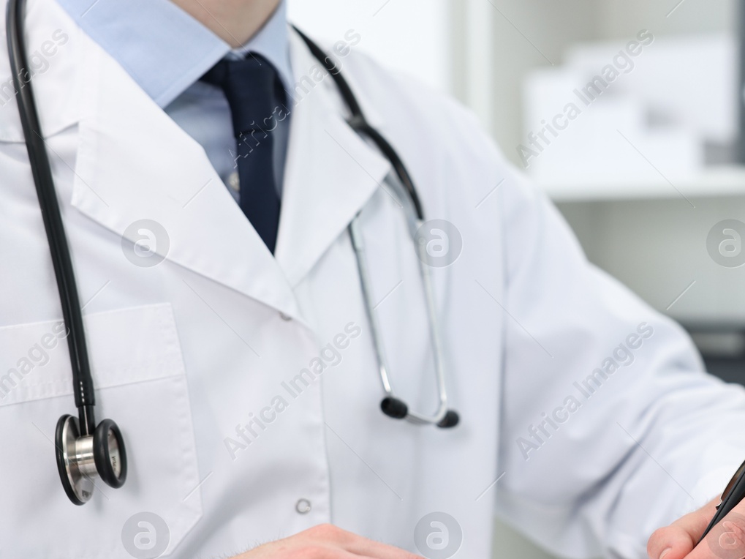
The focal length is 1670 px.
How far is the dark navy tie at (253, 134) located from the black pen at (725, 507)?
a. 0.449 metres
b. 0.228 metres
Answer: a
